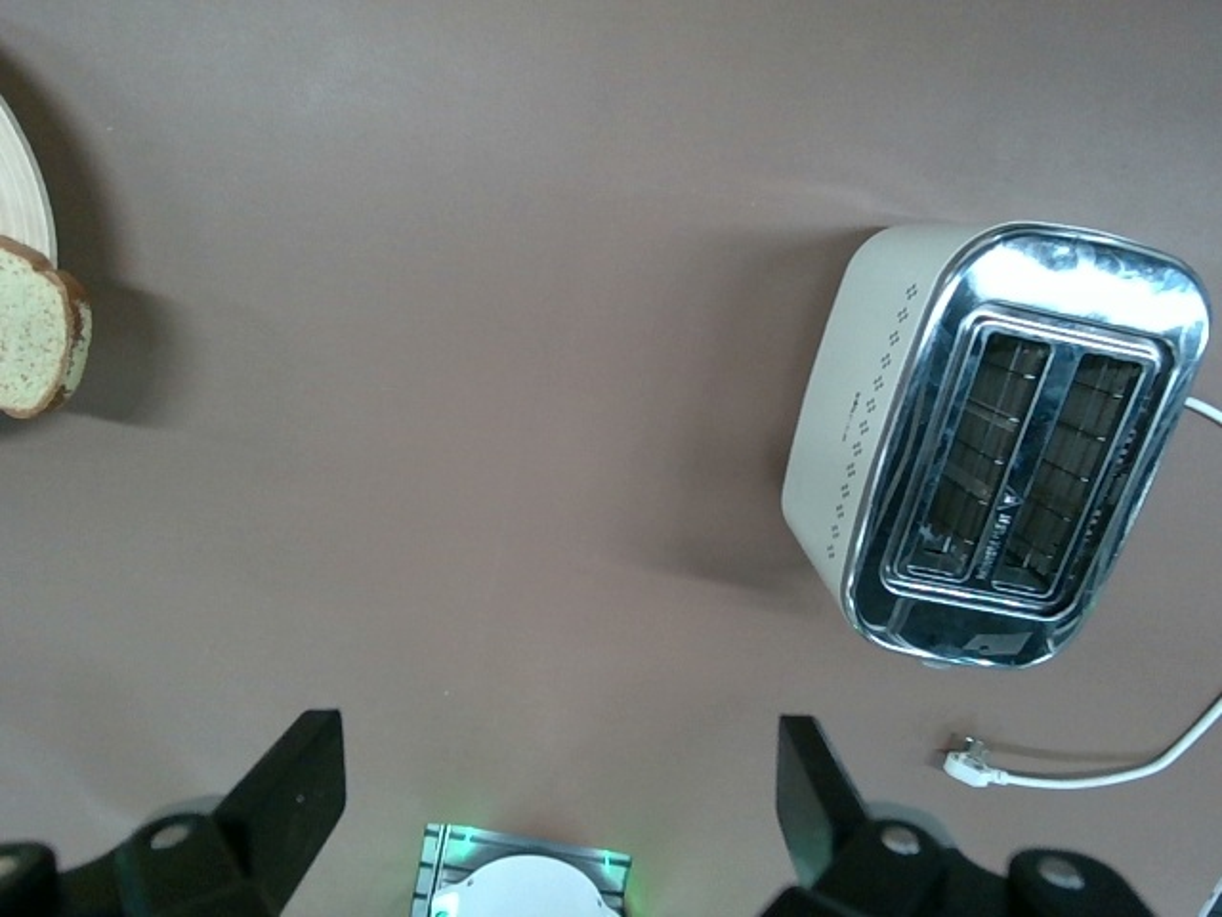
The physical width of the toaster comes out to 8.3 in.
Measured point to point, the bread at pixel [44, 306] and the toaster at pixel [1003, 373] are 23.4 in apart.
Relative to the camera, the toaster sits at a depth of 16.2 in.
